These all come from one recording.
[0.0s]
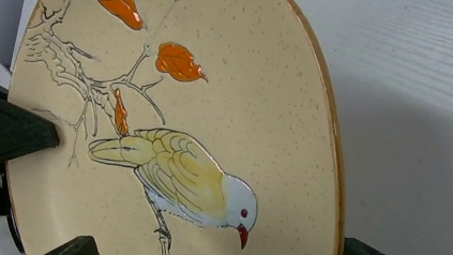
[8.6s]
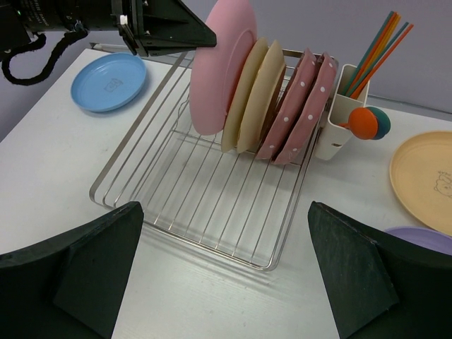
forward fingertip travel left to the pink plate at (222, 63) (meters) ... 0.23
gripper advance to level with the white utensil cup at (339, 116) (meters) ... 0.26
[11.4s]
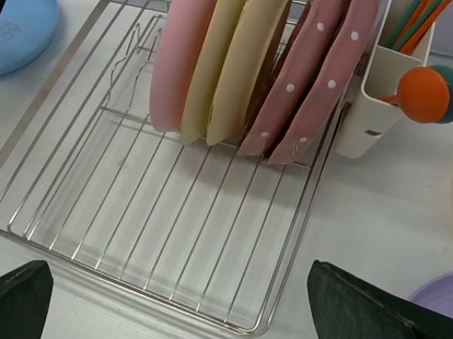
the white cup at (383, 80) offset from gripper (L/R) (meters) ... 0.19 to the right
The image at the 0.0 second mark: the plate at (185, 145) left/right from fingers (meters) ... 0.01 to the left
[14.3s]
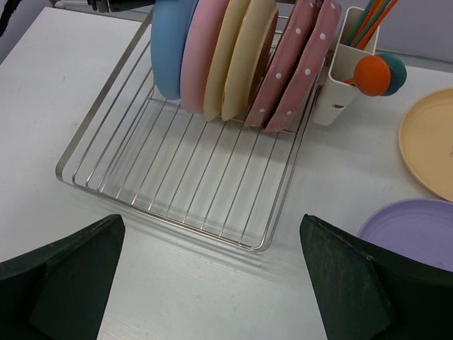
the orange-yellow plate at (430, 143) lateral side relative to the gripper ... right
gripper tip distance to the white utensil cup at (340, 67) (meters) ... 0.33
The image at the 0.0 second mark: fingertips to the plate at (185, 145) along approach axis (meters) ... 0.04
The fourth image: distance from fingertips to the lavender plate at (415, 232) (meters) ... 0.38
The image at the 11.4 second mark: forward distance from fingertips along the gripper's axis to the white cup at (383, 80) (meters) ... 0.27
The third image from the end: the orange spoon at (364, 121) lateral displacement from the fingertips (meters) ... 0.17 to the right
